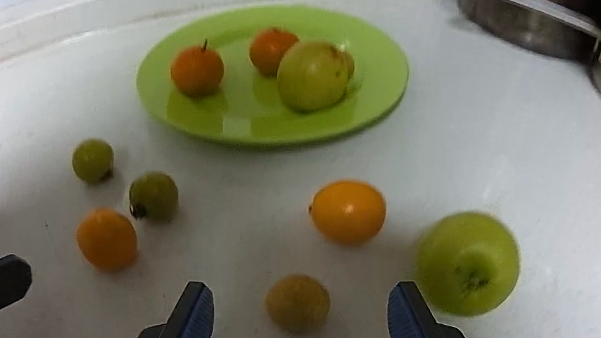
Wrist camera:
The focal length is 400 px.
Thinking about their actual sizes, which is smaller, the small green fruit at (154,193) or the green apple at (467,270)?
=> the small green fruit
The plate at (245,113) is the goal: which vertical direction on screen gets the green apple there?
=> up
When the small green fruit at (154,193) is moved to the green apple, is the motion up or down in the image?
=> down
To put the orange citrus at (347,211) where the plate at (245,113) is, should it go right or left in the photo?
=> left
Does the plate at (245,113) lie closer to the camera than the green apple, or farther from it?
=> farther
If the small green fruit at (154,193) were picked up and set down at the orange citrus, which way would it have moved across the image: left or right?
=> right
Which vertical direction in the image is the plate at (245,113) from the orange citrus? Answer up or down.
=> up
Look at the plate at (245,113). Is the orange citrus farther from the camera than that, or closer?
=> closer
